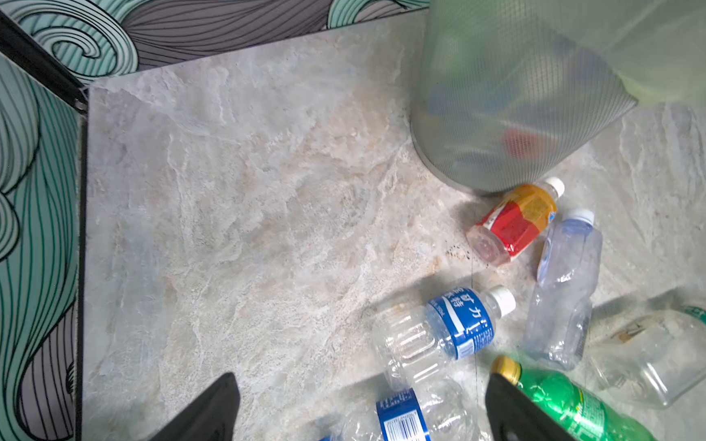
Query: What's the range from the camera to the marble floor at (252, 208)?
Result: 38.2 cm
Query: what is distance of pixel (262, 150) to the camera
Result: 41.1 cm
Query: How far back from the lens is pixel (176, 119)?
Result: 43.3 cm
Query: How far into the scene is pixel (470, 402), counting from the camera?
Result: 30.2 cm
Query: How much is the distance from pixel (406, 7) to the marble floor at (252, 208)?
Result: 45.1 cm
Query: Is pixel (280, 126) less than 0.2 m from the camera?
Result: no
